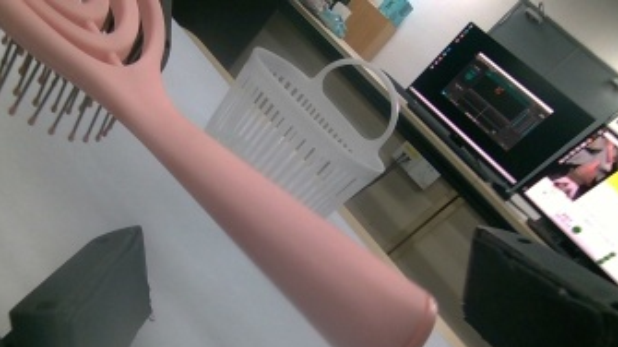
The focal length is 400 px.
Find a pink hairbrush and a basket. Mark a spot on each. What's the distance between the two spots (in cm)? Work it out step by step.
Pink hairbrush: pixel (366, 307), depth ≈ 9.6 cm
Basket: pixel (279, 122), depth ≈ 27.5 cm
Gap across the image ≈ 8.9 cm
Depth gap = 27.5 − 9.6 = 17.9 cm
Distance = √(gap across the image² + depth gap²) = √(8.9² + 17.9²) = 20.0 cm
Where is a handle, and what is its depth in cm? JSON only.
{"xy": [349, 61], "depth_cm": 33.8}
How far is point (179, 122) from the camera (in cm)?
11.0
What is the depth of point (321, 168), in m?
0.277
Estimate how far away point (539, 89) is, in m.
1.526
